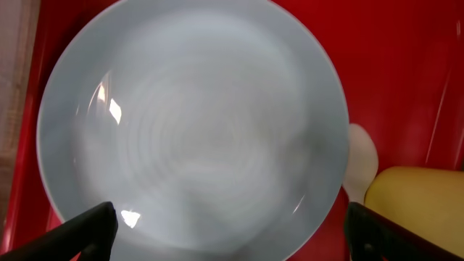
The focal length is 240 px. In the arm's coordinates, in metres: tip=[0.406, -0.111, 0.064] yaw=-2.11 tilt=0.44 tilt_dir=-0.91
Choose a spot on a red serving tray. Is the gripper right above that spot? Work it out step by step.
Red serving tray: pixel (390, 40)
Going straight down, the gripper lands at: (214, 175)
Offset right in the image ≈ 0.135 m
Offset up in the image ≈ 0.102 m
Image right, in the arm's axes = (cos(yaw), sin(yaw)) = (cos(-2.11), sin(-2.11)) = (-0.513, -0.858)
Image up, in the arm's axes = (-sin(yaw), cos(yaw)) = (0.858, -0.513)
Move = offset right * image right + offset up * image up = 0.135 * (-0.513, -0.858) + 0.102 * (0.858, -0.513) = (0.018, -0.168) m
Target = tip + move = (0.406, -0.111) + (0.018, -0.168) = (0.424, -0.279) m
Length of the move = sqrt(0.018^2 + (-0.168)^2) = 0.169 m
Lined up (within 0.02 m)? 0.169 >= 0.02, so no
